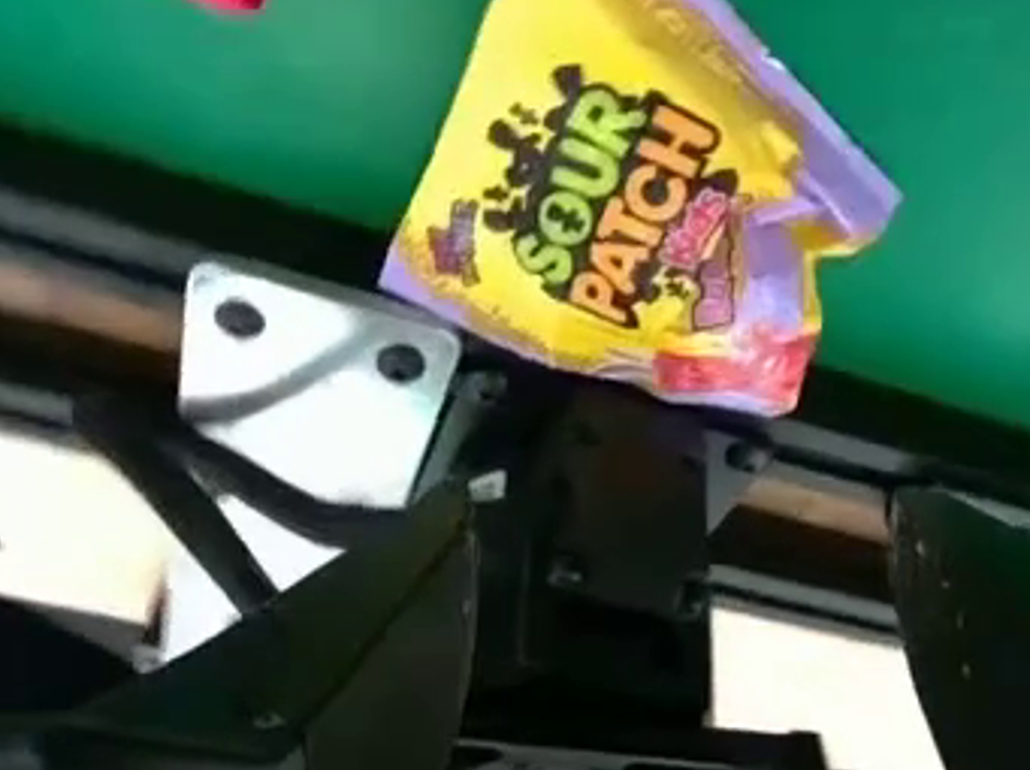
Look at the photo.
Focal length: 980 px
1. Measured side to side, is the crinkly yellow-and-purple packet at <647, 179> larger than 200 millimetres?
No
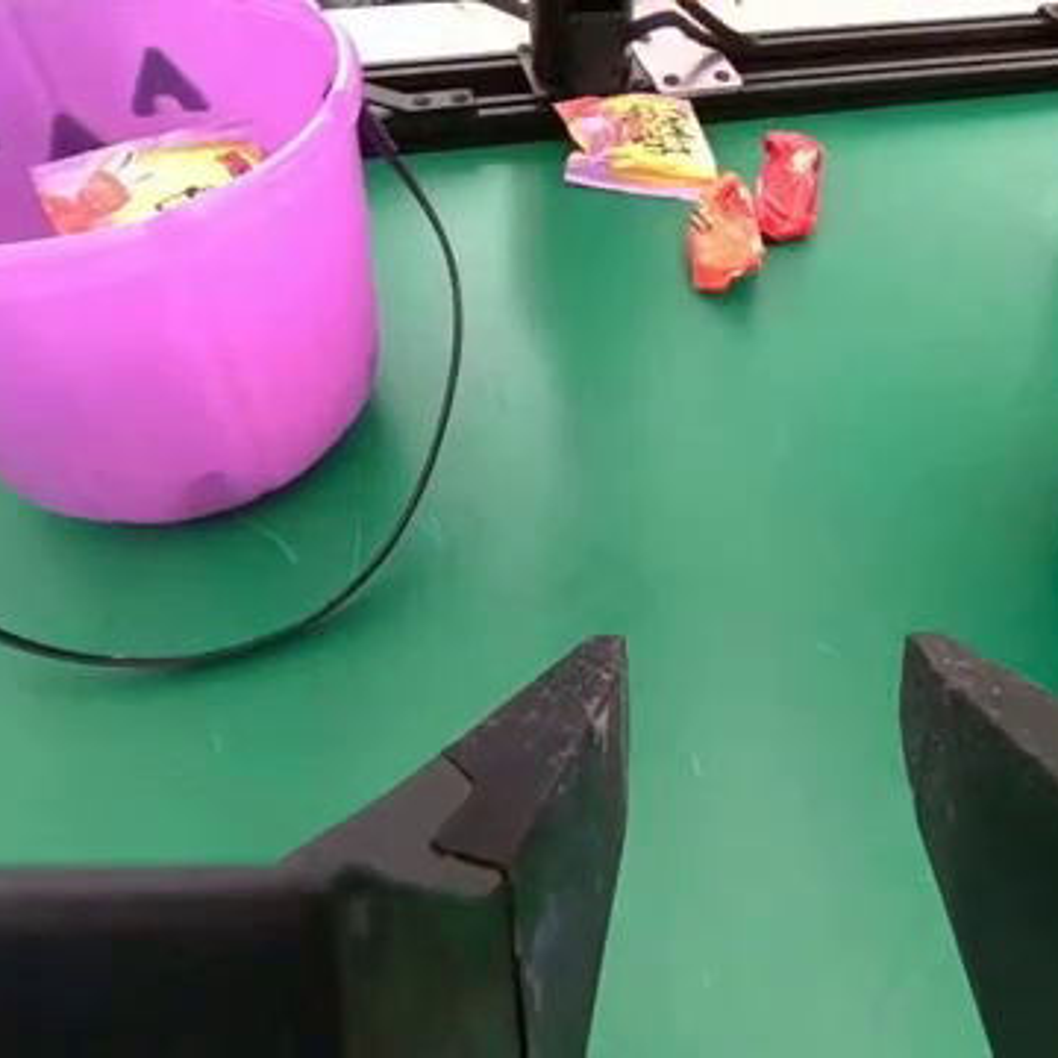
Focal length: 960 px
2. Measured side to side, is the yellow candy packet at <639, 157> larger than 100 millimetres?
No
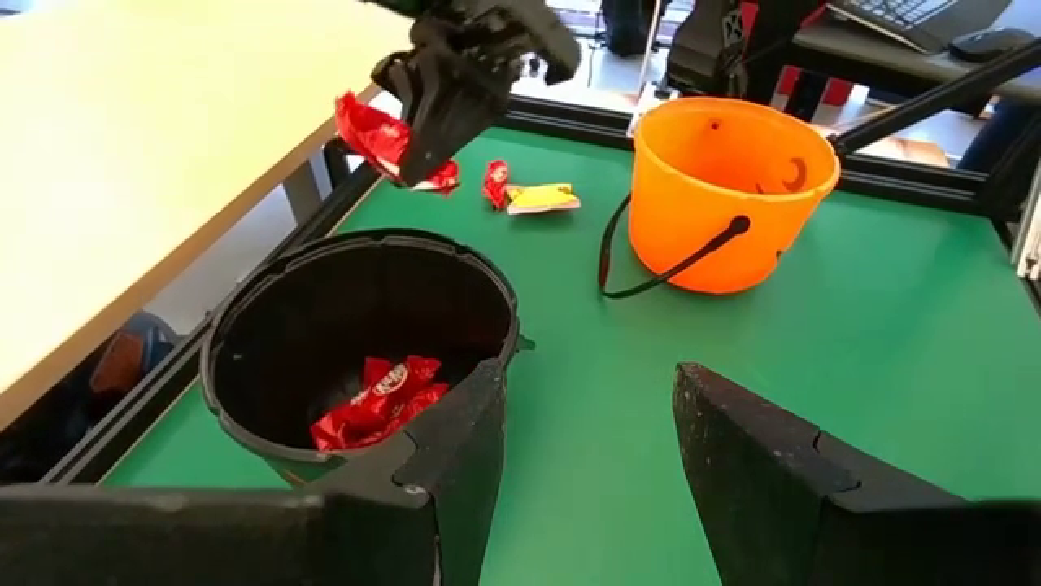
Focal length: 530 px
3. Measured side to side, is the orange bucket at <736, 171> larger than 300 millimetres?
No
